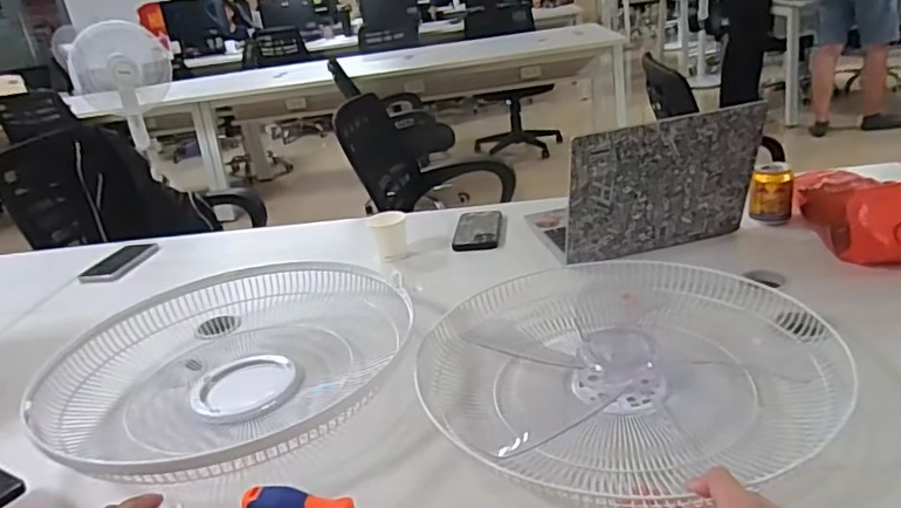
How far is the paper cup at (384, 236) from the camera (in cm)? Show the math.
Endpoints: (386, 211), (386, 261)
True size ~ 8.8 cm
Size in the image = 261 - 211 = 50 px
Focal length ~ 650 px
Depth = focal length * true size / size in the image = 650 * 8.8 / 50 = 114.4 cm
